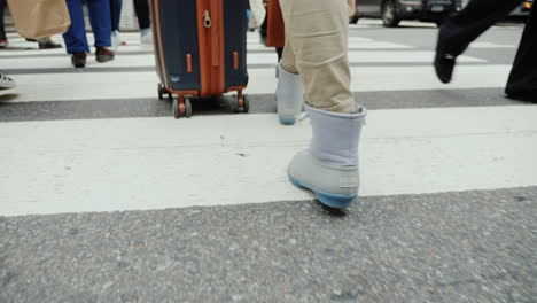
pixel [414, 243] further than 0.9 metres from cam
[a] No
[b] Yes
b

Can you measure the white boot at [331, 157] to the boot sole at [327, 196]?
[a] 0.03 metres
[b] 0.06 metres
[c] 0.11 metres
c

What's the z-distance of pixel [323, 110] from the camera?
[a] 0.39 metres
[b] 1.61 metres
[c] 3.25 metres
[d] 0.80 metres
b

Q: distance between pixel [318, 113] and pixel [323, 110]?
0.02 metres.

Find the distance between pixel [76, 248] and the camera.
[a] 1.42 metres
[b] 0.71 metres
a

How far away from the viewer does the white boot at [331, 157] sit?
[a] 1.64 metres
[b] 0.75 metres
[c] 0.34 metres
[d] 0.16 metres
a

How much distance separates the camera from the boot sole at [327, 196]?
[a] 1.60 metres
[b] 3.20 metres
a

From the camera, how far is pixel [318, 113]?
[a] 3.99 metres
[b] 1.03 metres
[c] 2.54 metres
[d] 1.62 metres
d

